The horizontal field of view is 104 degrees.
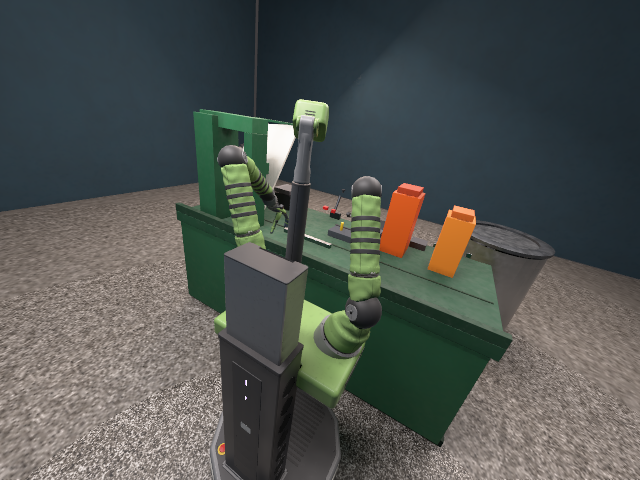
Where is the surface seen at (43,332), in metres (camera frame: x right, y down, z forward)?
(-2.050, 0.686, 1.859)

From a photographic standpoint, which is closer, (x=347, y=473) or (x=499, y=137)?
(x=347, y=473)

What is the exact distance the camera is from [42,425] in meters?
1.360

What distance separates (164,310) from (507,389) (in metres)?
2.896

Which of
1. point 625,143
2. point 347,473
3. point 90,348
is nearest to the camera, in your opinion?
point 347,473

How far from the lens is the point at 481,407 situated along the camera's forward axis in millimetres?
1794

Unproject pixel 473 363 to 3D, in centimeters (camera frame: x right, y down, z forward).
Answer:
(74.7, 60.1, 122.0)

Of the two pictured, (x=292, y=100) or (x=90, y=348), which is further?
(x=292, y=100)

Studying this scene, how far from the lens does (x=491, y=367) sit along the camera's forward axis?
2.130m

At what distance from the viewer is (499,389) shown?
6.387 ft

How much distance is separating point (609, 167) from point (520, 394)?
4.386 metres

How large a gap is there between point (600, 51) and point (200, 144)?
18.730 ft

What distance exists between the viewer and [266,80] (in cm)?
642.3

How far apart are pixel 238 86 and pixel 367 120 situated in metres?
3.183

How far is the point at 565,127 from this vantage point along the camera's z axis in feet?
13.442

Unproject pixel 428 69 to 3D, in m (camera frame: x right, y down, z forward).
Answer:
(2.047, -3.216, 4.730)

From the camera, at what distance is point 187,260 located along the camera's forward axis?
218.7 centimetres

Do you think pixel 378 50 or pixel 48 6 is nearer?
pixel 48 6

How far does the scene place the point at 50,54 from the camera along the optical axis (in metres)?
3.322

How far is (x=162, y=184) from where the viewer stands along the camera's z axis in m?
5.143

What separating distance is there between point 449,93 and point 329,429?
18.268ft

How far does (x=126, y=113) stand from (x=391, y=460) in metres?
5.743

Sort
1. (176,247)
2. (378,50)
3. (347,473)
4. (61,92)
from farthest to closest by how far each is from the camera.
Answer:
(378,50) > (61,92) > (176,247) > (347,473)
